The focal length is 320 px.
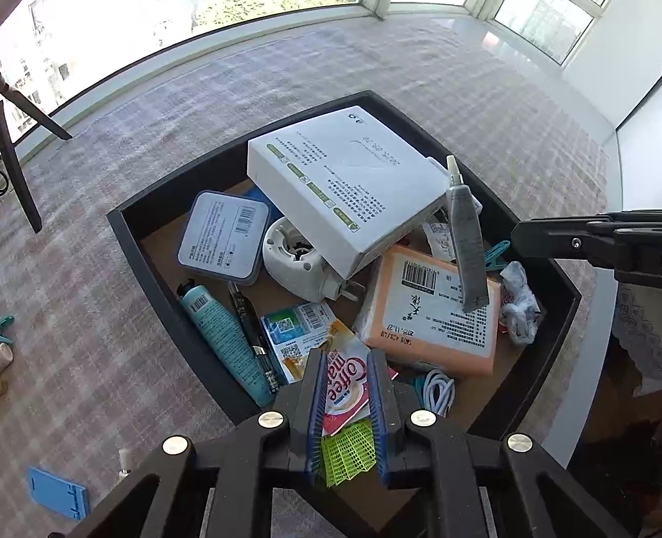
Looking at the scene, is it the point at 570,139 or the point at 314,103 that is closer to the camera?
the point at 314,103

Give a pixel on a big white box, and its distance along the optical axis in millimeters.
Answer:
[348, 184], 207 millimeters

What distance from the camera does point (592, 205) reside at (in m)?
0.434

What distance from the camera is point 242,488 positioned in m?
0.053

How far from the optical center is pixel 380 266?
0.230m

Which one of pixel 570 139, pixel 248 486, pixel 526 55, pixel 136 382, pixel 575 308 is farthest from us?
pixel 526 55

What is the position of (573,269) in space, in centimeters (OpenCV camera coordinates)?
(33.5, -0.1, 34.5)

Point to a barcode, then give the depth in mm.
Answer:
(419, 276), 231 mm

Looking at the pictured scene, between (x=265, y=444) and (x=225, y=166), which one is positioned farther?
(x=225, y=166)

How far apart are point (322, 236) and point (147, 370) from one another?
171 mm

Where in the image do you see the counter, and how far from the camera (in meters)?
(199, 92), 0.350 meters

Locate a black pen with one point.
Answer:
(253,333)

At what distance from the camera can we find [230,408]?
17.2cm

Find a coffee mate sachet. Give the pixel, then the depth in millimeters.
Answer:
(345, 384), 199 millimeters

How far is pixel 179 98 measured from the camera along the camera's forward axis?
0.339m

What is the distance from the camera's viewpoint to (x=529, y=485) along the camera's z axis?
0.046 m

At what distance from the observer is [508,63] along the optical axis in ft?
2.173

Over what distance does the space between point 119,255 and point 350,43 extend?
52.0 centimetres

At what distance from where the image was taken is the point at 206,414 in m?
0.205

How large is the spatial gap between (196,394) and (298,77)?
41.5 centimetres

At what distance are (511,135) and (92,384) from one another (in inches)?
25.97

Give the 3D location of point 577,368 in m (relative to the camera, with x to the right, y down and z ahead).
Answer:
(0.293, 0.120, 0.280)

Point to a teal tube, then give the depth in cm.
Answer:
(227, 338), 21.8 cm
